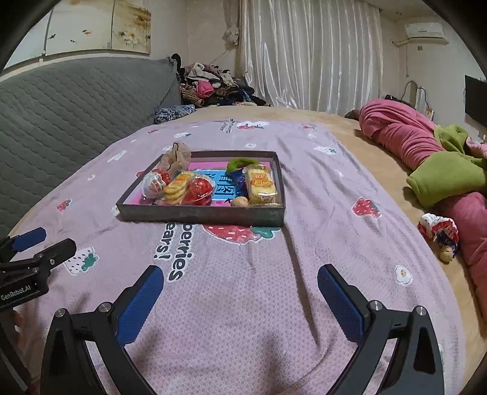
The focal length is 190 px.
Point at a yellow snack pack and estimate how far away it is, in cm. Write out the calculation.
Position in the image: (261, 187)
Endpoints: (246, 186), (273, 182)
Apparent size = √((273 - 246)² + (186 - 182)²) = 27 px
Real size ≈ 4.4 cm
Distance from the camera = focal length × real size / apparent size = 190 × 4.4 / 27 = 31.0 cm
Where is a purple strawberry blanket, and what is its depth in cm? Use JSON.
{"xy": [244, 321], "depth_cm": 15.9}
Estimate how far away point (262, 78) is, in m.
1.965
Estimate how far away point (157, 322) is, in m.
0.155
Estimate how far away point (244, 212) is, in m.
0.275
